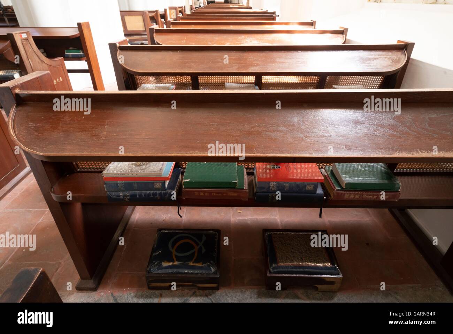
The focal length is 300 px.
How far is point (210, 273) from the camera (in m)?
1.130
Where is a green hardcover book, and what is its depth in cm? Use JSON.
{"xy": [365, 177], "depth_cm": 101.0}
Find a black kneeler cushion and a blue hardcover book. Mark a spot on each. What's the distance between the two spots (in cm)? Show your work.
Black kneeler cushion: pixel (297, 254), depth ≈ 117.5 cm
Blue hardcover book: pixel (150, 193), depth ≈ 100.7 cm
Difference across the image ≈ 58.7 cm
Depth difference = 117.5 - 100.7 = 16.8 cm
Straight-line distance = √(difference across the image² + depth difference²) = √(58.7² + 16.8²) = 61.1 cm
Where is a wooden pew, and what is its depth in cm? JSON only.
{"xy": [262, 65], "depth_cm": 148.0}
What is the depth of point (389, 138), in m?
0.840
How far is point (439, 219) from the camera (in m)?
1.316
